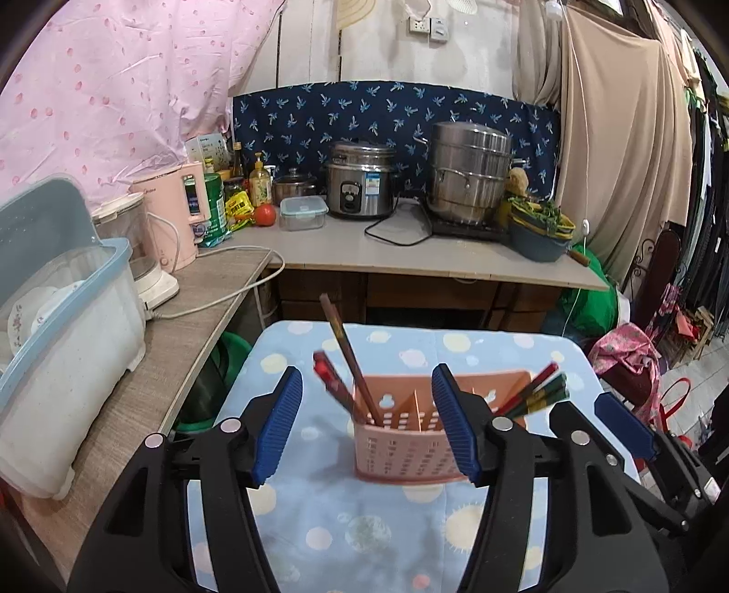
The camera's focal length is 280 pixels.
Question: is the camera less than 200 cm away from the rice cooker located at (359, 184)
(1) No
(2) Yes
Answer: 2

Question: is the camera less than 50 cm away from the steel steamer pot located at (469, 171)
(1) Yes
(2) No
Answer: 2

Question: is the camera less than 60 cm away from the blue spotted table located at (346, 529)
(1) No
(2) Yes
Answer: 2

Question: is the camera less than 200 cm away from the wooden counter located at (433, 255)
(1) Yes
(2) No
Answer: 1

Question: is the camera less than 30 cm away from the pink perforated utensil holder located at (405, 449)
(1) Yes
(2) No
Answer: 1

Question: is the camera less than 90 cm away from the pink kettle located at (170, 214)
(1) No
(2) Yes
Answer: 2

